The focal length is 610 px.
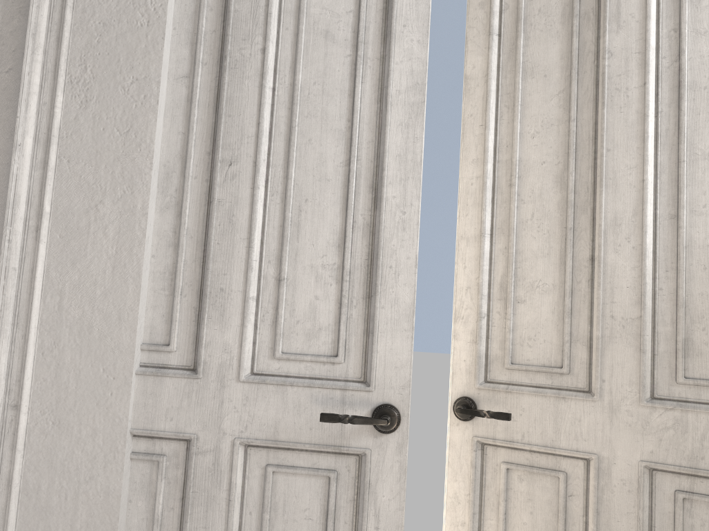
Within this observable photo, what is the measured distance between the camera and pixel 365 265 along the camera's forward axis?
174cm

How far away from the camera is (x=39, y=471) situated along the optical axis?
5.73 ft

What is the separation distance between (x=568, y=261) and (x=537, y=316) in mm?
198

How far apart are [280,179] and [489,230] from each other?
730 millimetres

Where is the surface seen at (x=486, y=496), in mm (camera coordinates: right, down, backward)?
(422, 722, -1964)

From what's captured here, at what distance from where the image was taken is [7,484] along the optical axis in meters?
1.75

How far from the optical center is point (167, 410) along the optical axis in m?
1.74

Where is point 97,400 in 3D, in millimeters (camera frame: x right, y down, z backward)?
(-733, 370, -1749)

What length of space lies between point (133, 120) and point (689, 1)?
5.56ft

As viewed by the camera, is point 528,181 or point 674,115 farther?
point 528,181

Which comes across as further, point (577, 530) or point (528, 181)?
point (528, 181)

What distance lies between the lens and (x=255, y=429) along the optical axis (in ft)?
5.60

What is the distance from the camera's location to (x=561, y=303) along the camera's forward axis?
1.92m

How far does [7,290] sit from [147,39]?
852mm

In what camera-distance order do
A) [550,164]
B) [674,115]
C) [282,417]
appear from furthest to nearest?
[550,164]
[674,115]
[282,417]

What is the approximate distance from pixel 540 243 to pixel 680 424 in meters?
0.66

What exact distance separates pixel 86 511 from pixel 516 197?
5.28ft

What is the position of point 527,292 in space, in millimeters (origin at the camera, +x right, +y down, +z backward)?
(556, 71, -1975)

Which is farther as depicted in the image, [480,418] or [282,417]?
[480,418]

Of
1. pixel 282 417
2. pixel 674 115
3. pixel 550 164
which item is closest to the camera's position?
pixel 282 417

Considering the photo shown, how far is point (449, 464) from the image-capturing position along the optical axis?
202 cm

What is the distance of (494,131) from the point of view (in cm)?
209

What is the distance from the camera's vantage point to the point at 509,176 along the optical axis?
205cm
